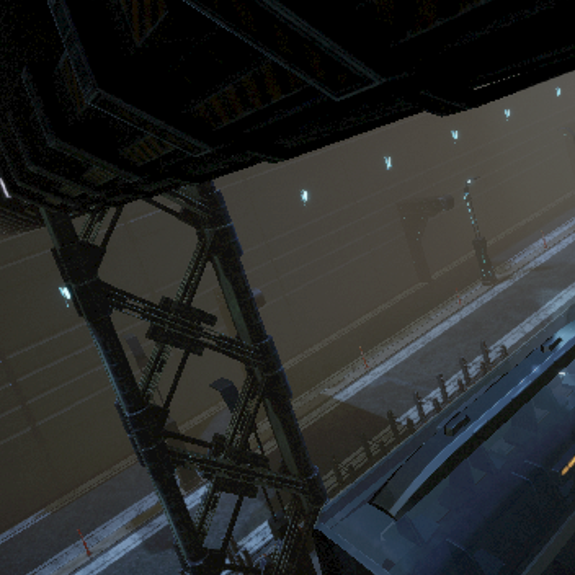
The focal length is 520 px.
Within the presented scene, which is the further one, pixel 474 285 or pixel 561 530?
pixel 474 285

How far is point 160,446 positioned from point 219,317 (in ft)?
49.2

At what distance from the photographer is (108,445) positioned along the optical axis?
72.7ft

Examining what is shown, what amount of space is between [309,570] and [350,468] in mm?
3235

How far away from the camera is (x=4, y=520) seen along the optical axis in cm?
2034

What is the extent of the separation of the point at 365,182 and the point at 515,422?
19.8 metres

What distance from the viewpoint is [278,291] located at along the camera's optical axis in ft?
84.4

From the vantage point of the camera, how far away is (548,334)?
67.6 ft

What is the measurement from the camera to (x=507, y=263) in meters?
29.0

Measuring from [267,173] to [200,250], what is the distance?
50.8 ft

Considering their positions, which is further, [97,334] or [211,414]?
[211,414]

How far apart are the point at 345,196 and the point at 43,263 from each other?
15221 millimetres

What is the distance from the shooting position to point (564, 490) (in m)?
8.76

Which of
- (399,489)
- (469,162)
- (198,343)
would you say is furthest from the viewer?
(469,162)

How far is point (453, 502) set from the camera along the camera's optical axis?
30.6 feet

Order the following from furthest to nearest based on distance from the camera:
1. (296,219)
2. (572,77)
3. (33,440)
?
(572,77) → (296,219) → (33,440)

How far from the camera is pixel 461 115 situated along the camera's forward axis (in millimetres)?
32087

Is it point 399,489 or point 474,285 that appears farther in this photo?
point 474,285

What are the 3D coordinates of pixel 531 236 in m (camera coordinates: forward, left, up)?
(32.06, -15.03, 3.29)

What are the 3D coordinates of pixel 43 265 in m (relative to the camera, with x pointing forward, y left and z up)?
(20.06, 9.38, 0.93)

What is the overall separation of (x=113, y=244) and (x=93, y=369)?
510cm

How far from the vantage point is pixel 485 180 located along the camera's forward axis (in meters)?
33.5

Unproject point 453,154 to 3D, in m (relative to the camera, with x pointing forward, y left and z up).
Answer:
(32.05, -10.38, 8.44)
